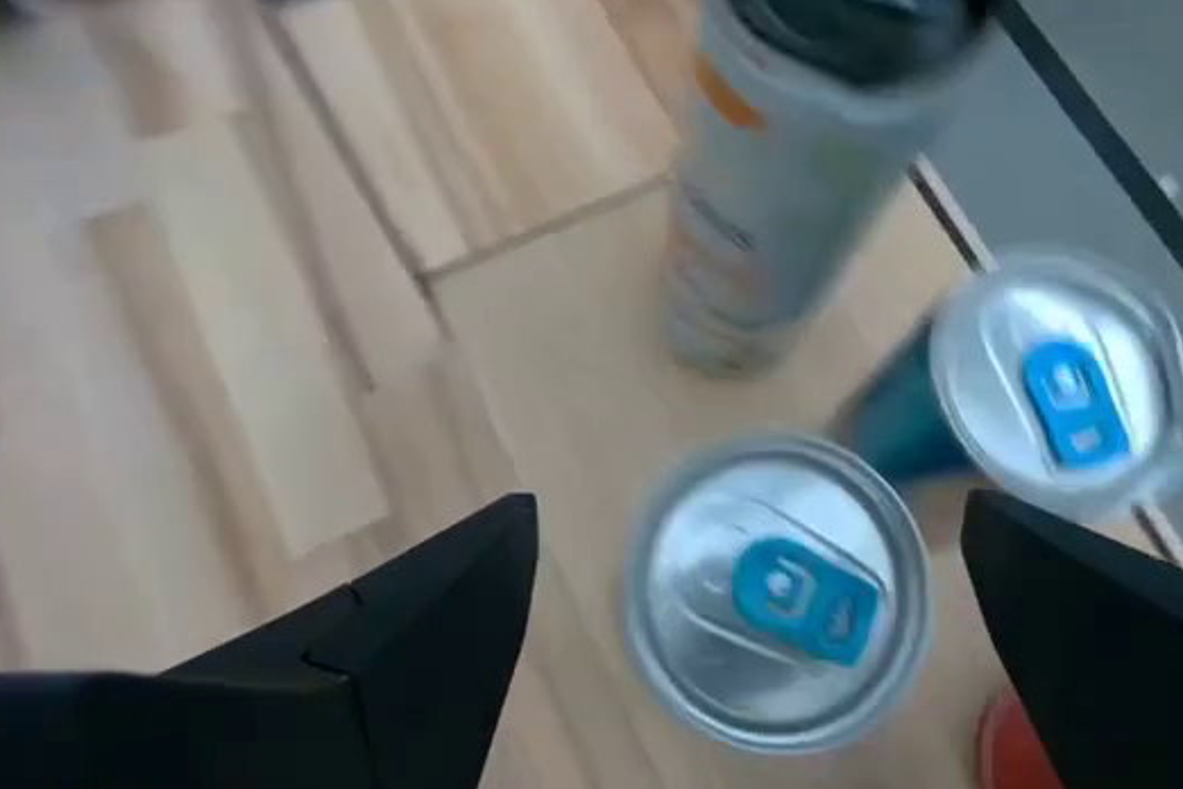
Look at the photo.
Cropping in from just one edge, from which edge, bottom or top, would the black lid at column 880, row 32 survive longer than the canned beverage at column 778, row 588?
bottom
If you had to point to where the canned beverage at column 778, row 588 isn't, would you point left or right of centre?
left
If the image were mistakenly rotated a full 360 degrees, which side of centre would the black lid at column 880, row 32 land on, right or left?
right
